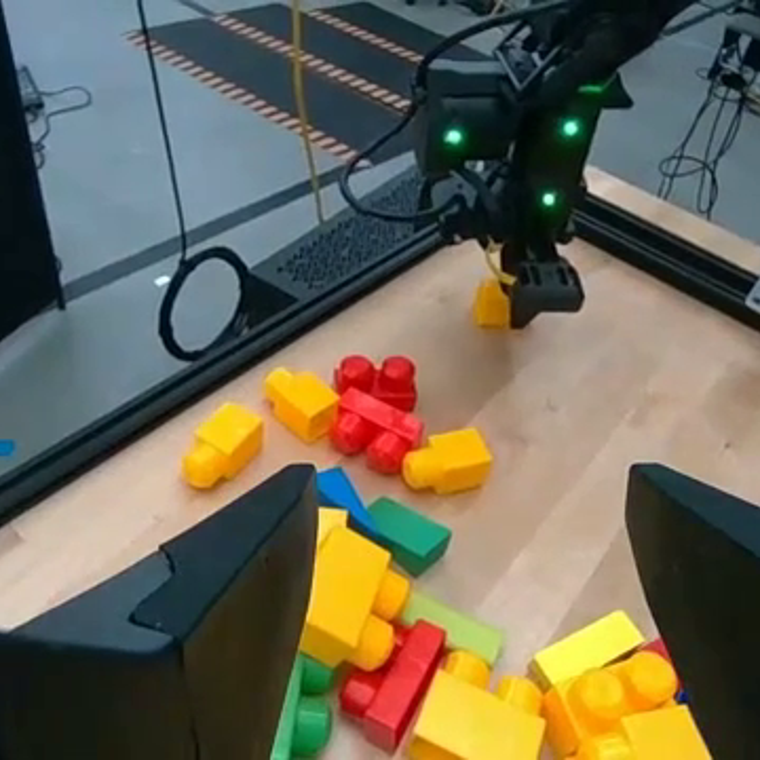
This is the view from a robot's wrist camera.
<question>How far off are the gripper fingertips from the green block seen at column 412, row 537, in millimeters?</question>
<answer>341</answer>
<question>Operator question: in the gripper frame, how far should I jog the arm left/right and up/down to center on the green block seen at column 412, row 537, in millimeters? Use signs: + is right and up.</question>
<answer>[-7, -186]</answer>
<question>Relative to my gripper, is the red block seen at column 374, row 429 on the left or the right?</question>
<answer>left</answer>
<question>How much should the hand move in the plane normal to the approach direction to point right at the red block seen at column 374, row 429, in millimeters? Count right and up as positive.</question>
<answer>[-34, -141]</answer>
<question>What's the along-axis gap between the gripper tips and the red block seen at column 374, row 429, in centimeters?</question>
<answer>35.5</answer>
